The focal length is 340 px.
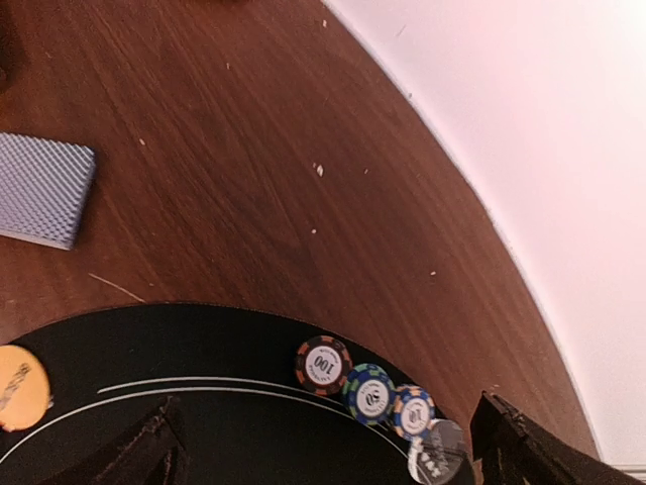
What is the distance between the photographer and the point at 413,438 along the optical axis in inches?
8.69

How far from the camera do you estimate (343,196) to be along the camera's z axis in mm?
282

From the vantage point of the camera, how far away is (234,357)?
20.0cm

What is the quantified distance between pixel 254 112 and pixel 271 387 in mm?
210

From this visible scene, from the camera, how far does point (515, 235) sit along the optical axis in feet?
1.273

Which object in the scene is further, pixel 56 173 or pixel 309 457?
pixel 309 457

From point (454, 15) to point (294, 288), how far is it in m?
0.334

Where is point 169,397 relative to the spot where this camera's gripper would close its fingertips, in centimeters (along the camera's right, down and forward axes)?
(-9.5, 3.8, 8.1)

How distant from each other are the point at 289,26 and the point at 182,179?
0.224 meters

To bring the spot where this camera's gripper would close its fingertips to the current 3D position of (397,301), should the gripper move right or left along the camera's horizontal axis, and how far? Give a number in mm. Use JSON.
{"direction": "right", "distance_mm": 55}

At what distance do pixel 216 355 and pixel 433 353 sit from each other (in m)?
0.182

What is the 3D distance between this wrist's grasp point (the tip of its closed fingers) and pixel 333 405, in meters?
0.141

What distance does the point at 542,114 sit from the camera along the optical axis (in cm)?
30.0

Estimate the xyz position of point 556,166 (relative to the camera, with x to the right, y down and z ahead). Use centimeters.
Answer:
(25.3, -8.1, 31.5)

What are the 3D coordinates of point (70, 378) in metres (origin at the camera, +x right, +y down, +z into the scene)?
(-0.148, 0.079, 0.147)

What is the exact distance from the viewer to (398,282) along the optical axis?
11.12 inches

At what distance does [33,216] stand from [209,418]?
161 millimetres

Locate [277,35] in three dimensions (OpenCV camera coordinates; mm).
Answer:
(-53, -212, 310)

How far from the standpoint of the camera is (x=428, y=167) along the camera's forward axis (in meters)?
0.351

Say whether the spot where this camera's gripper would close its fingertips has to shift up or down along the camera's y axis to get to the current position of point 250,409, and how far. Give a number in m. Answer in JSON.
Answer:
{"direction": "down", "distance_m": 0.052}

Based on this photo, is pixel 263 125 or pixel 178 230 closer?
pixel 178 230

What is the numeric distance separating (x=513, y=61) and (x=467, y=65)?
0.178 feet

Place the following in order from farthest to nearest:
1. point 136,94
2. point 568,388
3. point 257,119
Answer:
point 568,388, point 257,119, point 136,94

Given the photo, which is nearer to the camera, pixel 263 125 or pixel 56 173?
pixel 56 173

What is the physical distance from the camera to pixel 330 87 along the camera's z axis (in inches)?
12.53

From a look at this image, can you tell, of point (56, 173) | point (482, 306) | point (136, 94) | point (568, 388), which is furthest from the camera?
point (568, 388)

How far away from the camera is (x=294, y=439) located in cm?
19.9
